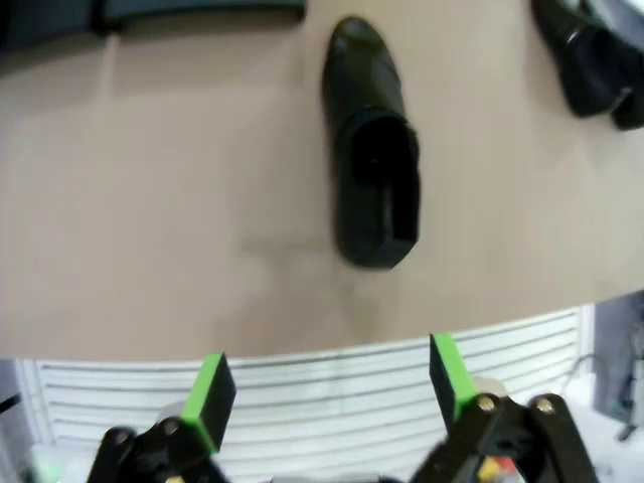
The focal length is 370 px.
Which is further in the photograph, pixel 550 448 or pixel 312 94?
pixel 312 94

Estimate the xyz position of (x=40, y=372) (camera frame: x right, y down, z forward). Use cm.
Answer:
(-44.3, 19.6, 42.4)

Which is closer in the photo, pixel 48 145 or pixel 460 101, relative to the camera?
pixel 48 145

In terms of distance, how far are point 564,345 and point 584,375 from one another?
10.5cm

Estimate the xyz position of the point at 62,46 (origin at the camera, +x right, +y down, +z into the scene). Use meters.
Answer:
(-0.320, -0.245, 0.315)

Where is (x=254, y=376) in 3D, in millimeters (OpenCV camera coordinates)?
(-98, 181, 484)

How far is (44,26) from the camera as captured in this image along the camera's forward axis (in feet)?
0.826

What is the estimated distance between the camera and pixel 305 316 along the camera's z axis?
362 millimetres

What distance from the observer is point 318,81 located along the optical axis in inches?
14.59

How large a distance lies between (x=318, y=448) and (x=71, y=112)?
55.8 centimetres

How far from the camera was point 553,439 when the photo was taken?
2.87 inches

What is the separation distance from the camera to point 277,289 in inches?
14.07

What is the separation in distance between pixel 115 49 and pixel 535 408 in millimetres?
474

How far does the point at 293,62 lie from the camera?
0.366 meters

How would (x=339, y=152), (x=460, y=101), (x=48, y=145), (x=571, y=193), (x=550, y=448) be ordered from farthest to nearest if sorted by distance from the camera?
(x=571, y=193), (x=460, y=101), (x=48, y=145), (x=339, y=152), (x=550, y=448)

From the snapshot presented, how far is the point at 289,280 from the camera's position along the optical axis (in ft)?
1.180

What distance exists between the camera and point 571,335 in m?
0.585

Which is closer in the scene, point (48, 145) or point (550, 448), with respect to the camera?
point (550, 448)

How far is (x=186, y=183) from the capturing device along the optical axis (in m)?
0.344

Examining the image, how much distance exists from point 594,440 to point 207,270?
24.48 inches

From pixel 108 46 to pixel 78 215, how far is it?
0.201 meters

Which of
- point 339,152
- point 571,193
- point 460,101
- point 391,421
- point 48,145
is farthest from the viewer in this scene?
point 391,421

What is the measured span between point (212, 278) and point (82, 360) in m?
0.176
